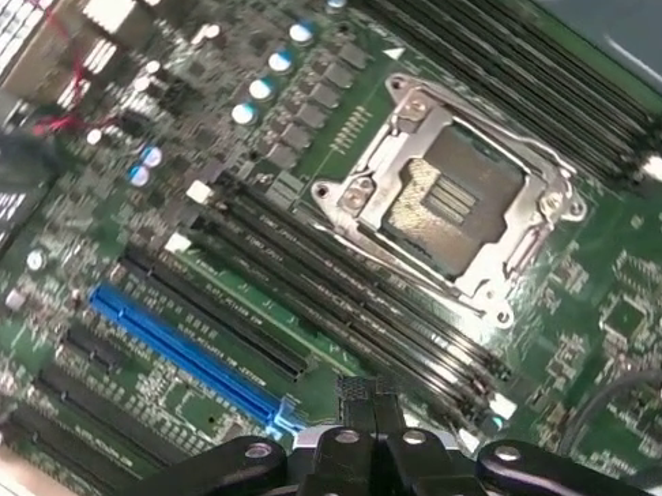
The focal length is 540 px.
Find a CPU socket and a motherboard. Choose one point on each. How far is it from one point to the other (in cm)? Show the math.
CPU socket: pixel (454, 200), depth ≈ 23.0 cm
Motherboard: pixel (350, 162), depth ≈ 23.1 cm
Gap across the image ≈ 4.7 cm
Depth gap = 23.1 − 23.0 = 0.1 cm
Distance = √(gap across the image² + depth gap²) = √(4.7² + 0.1²) = 4.7 cm
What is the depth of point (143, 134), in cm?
22.9
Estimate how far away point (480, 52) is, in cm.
22.9
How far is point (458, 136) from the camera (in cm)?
22.9
